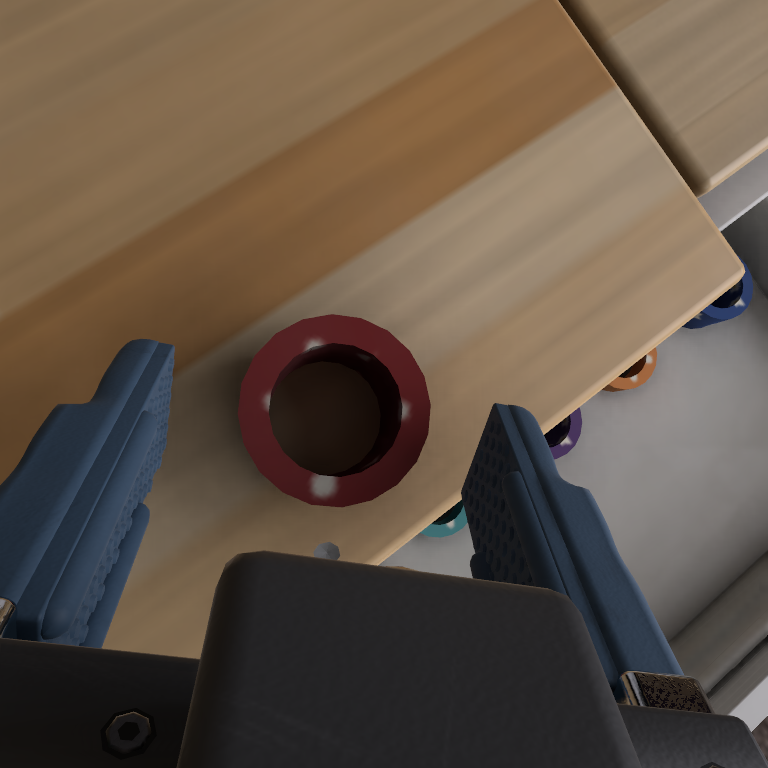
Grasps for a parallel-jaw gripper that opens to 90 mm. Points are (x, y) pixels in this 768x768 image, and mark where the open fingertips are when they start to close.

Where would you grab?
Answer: [[257, 310], [398, 521]]

